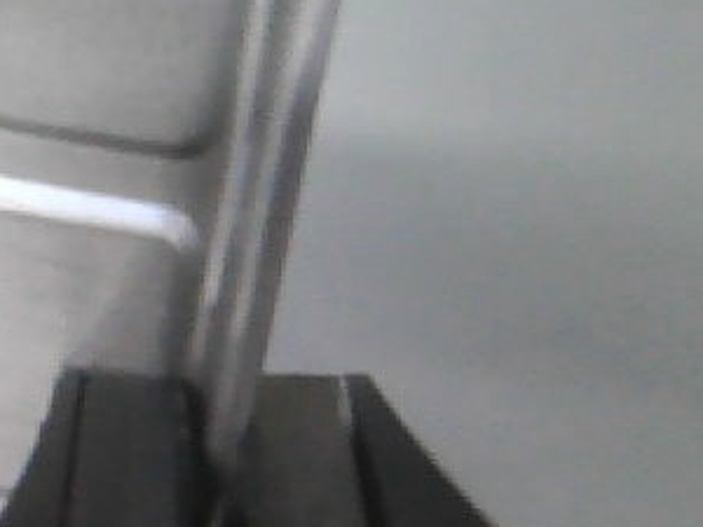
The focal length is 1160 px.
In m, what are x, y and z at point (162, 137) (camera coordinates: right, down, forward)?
(-0.018, -0.012, 0.109)

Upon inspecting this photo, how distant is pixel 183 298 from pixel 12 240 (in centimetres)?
1.8

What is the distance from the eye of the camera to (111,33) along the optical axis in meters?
0.103

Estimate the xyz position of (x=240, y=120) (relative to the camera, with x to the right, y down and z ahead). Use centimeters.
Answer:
(-1.0, -1.3, 10.6)

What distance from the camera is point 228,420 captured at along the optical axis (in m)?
0.107

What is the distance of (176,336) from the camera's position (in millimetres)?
116

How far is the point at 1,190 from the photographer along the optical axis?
11.0 centimetres

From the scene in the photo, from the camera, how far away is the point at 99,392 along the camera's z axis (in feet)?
0.348

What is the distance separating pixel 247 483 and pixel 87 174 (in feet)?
0.111

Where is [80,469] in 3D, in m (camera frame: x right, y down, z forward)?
(-0.022, 0.017, 0.095)

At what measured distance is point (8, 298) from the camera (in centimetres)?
11.7

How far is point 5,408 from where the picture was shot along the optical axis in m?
0.125

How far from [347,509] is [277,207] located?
0.095ft

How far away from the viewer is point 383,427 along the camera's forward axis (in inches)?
4.06

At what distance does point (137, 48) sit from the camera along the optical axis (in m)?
0.103
